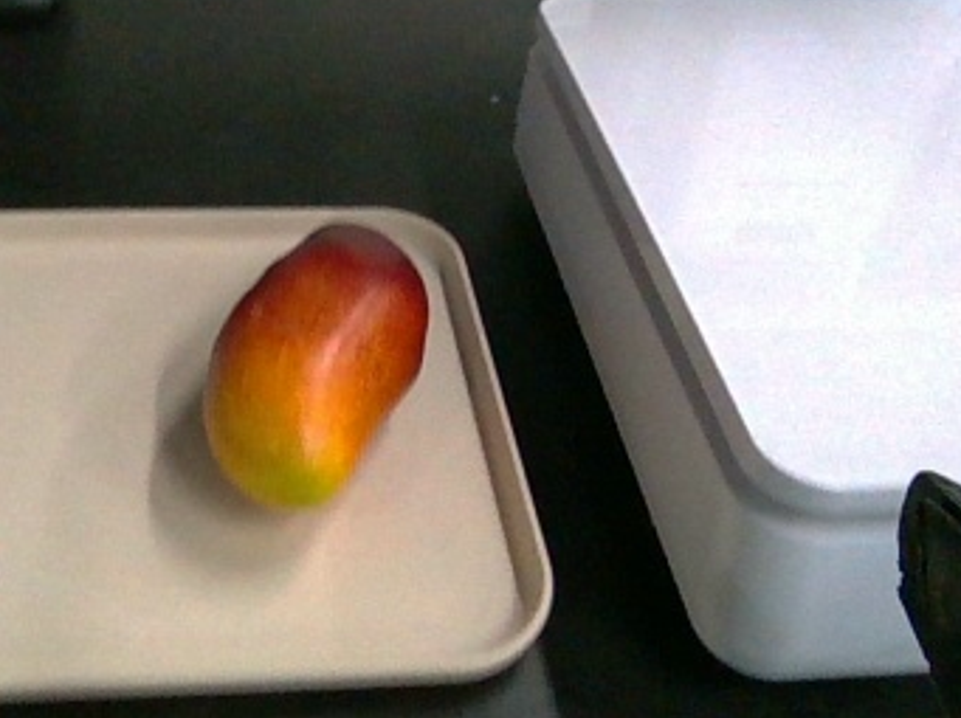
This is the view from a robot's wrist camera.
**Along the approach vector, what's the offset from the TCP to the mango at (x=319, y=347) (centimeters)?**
Approximately 21.9 cm.

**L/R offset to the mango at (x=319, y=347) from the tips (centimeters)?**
Left: 1.3 cm.

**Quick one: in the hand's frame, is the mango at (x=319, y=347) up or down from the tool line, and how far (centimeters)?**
Down: 13.6 cm.

